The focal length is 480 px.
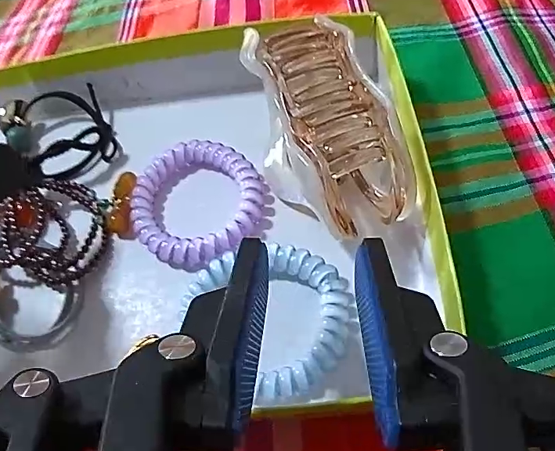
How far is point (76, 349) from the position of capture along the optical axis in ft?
0.52

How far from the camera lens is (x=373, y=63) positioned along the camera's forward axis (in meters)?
0.19

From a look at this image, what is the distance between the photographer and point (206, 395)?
0.253 ft

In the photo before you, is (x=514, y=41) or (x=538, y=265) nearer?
(x=538, y=265)

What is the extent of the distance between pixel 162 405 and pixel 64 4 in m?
0.31

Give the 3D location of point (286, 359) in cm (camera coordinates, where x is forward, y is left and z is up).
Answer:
(14.9, -0.3, -4.3)

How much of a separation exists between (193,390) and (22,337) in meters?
0.12

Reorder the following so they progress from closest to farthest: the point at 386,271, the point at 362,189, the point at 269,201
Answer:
1. the point at 386,271
2. the point at 362,189
3. the point at 269,201

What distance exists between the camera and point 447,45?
0.22 meters

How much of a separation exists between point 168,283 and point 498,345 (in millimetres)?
113

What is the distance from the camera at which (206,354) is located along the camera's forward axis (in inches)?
3.31

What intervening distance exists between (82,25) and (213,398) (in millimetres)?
266

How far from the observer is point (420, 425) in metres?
0.07

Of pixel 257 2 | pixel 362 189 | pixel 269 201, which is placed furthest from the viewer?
pixel 257 2

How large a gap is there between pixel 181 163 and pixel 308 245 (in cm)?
6.3

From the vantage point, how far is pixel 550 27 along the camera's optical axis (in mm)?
210

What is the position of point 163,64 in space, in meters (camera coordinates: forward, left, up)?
(0.205, 0.052, 0.071)

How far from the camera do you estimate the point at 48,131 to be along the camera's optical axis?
0.715 ft

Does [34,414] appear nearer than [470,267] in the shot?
Yes

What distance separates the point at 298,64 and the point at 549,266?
0.11 meters

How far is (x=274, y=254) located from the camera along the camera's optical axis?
0.16 m

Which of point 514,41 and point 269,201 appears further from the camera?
point 514,41

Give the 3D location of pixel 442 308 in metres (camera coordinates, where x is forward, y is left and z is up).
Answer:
(0.129, -0.046, -0.025)
